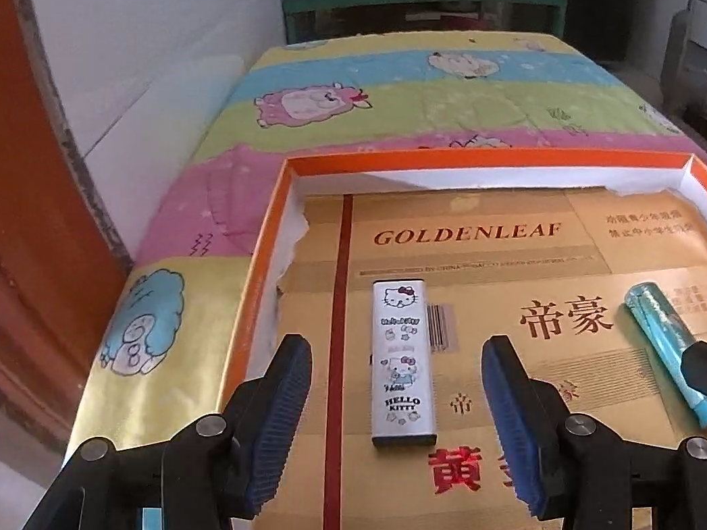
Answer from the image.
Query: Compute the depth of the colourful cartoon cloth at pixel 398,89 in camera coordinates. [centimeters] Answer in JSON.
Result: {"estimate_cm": 42.0}
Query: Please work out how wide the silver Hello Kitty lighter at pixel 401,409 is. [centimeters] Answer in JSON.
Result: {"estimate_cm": 2.4}
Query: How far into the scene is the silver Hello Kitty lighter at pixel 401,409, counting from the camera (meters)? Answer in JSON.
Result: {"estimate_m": 0.150}
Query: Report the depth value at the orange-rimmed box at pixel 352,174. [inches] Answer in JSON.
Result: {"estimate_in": 10.3}
